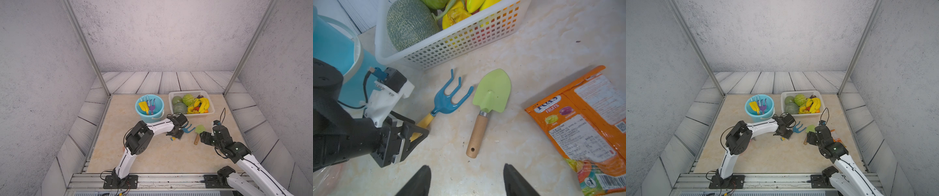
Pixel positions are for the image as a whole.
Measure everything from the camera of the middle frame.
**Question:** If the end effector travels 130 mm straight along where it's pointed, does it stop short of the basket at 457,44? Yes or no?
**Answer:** Yes

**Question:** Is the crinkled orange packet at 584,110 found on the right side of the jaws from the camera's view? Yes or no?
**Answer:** Yes

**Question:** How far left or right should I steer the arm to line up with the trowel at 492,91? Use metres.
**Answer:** Right: 0.052 m

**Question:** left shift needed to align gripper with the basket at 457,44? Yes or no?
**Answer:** Yes

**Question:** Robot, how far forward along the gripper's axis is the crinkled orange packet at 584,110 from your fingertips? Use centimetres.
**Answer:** 8.1 cm

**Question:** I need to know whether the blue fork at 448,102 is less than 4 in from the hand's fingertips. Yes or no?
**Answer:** No

